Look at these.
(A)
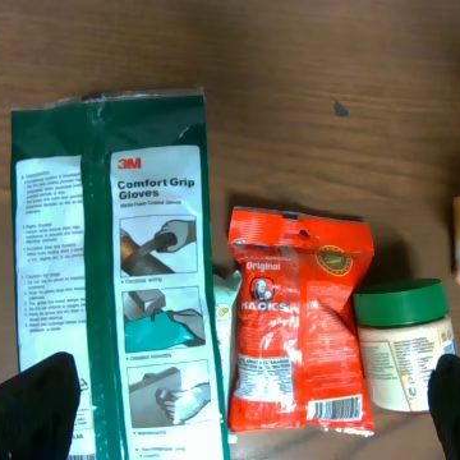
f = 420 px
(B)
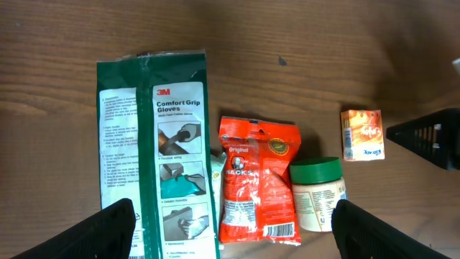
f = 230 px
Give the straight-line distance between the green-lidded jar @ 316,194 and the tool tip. 21.4 cm, roughly.
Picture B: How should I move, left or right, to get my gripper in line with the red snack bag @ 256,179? Looks like right.
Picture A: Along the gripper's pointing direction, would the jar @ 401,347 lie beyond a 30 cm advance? no
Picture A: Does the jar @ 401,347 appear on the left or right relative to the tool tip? Right, judging by the image.
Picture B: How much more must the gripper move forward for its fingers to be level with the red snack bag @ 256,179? 16.5 cm forward.
